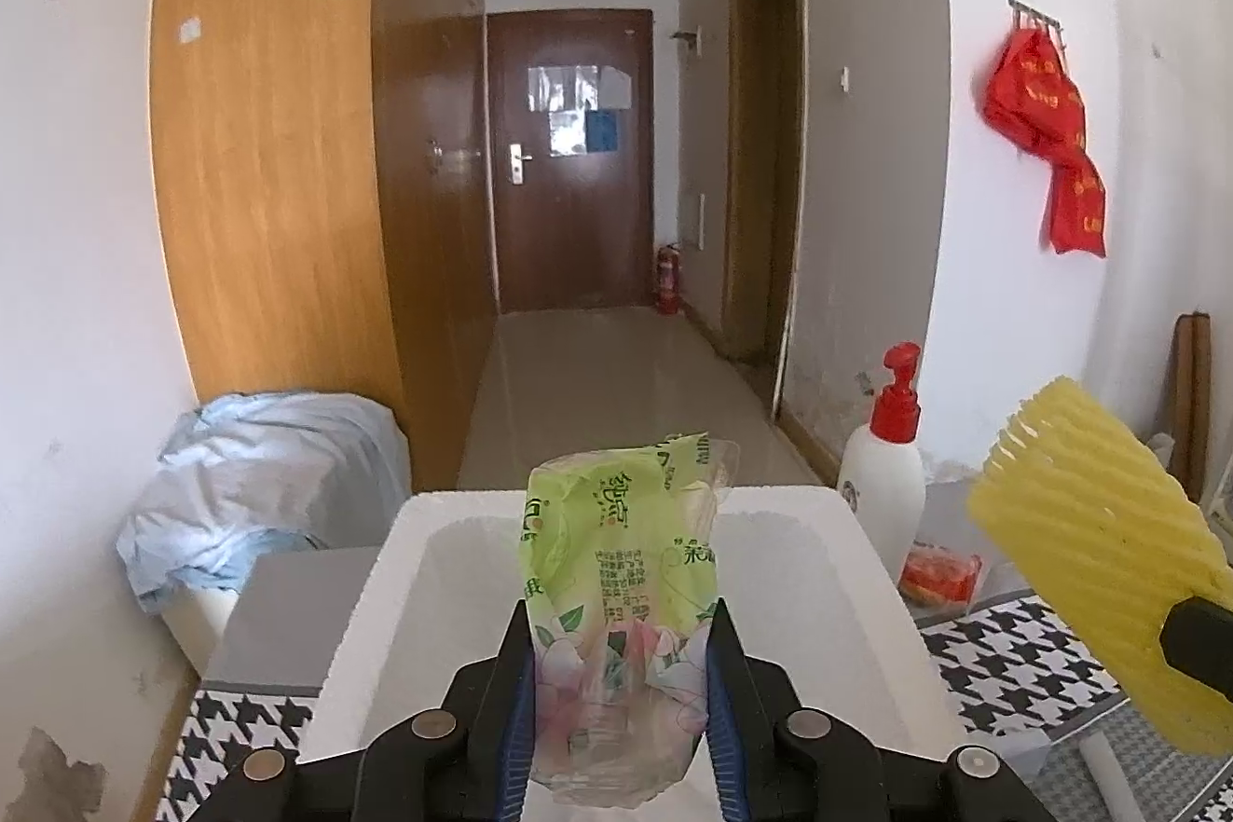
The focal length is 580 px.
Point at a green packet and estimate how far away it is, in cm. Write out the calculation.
Location: (616, 527)
Edges: (527, 605), (706, 627)
Apparent size = √((706 - 527)² + (627 - 605)²) = 180 px
Physical size ≈ 3.5 cm
Distance = focal length · physical size / apparent size = 580 · 3.5 / 180 = 11.3 cm
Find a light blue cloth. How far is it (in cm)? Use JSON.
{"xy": [253, 476], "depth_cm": 98.0}
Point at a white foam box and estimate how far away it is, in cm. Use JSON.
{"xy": [813, 602], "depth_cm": 19.9}
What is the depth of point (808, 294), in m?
1.882
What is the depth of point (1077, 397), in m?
0.102
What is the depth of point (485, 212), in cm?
314.2
